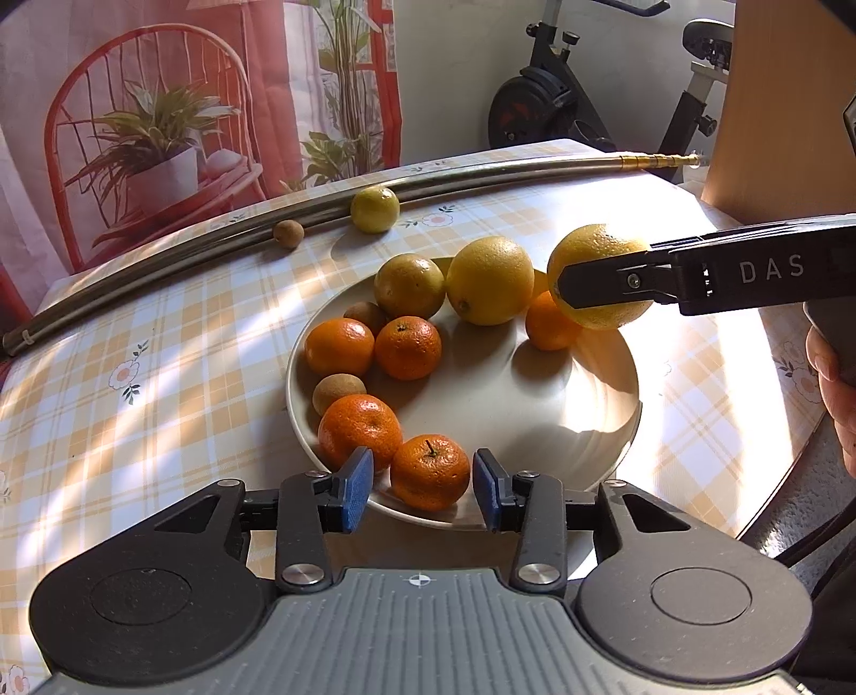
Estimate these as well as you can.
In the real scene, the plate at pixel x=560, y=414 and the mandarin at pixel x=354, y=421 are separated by 4.4 in, point to point.
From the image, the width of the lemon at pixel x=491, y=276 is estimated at 2.1 in.
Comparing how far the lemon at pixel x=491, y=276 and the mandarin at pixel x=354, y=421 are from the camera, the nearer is the mandarin.
